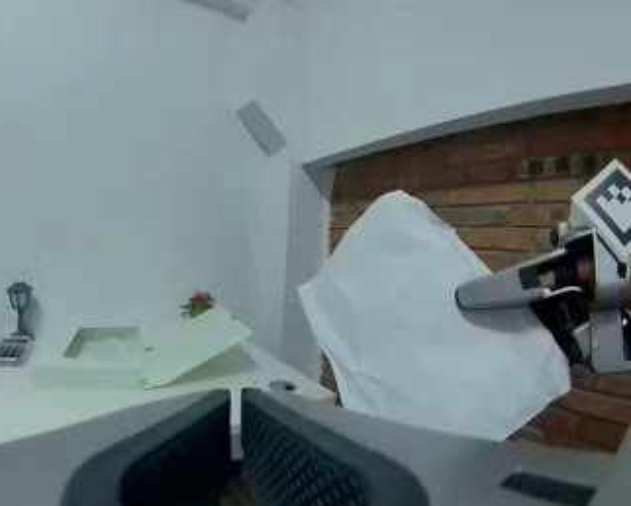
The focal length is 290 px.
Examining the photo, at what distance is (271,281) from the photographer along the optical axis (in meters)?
1.17

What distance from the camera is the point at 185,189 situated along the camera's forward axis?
0.99m

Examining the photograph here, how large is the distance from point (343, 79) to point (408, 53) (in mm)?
256

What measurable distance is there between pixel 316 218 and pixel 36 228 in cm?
102.5

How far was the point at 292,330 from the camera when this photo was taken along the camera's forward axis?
1.16 meters

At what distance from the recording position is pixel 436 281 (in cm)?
29.0

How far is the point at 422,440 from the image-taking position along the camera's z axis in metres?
0.08

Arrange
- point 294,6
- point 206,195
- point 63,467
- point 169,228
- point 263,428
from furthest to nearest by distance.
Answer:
point 294,6 > point 206,195 > point 169,228 > point 263,428 > point 63,467

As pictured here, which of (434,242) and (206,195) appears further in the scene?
(206,195)

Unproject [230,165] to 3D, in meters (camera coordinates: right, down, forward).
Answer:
(-0.328, -0.352, 1.113)

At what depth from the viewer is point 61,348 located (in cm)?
51.4

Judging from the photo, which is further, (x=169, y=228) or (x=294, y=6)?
(x=294, y=6)

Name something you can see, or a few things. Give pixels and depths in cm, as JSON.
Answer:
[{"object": "sheet", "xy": [432, 330], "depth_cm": 27.3}]

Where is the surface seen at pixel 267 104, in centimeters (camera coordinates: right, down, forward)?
(-16.1, -56.6, 104.9)

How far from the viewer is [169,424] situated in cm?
7.1

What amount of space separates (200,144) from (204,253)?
0.43 meters

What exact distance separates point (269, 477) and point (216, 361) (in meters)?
0.75

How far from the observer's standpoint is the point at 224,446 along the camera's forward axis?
0.307 ft
